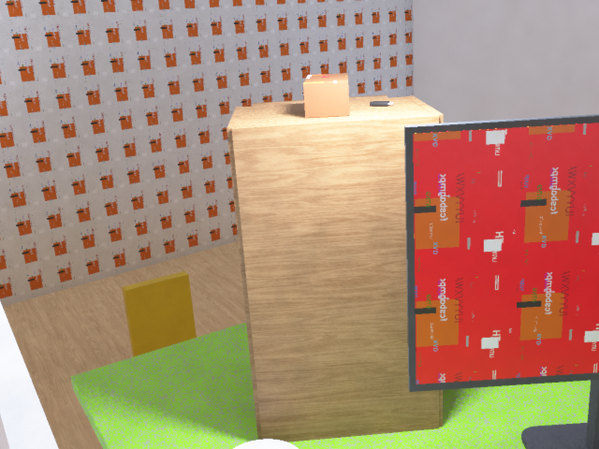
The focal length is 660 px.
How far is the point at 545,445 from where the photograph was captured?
94.0 centimetres

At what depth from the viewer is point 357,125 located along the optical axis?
34.09 inches

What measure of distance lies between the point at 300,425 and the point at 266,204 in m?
0.352

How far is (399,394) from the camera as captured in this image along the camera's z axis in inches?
39.08

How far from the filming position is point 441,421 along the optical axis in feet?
3.327

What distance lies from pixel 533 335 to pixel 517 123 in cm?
27.8

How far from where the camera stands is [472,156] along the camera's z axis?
769 mm

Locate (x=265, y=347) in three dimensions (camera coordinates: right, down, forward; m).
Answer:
(-0.049, 0.178, 0.961)

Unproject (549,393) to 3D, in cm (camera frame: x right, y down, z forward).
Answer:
(41.5, 28.0, 108.1)

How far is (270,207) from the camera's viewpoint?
896mm

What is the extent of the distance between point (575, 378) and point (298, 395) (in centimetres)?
39.1

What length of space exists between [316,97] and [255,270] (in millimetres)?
253

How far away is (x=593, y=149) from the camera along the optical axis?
2.512 feet

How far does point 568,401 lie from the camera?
105.4 centimetres

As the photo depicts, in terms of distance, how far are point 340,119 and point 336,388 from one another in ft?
1.310

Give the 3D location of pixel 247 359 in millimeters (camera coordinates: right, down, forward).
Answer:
(-99, 257, 1262)

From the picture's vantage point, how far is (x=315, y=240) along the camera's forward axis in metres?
0.913

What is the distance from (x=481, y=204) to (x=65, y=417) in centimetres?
214.1
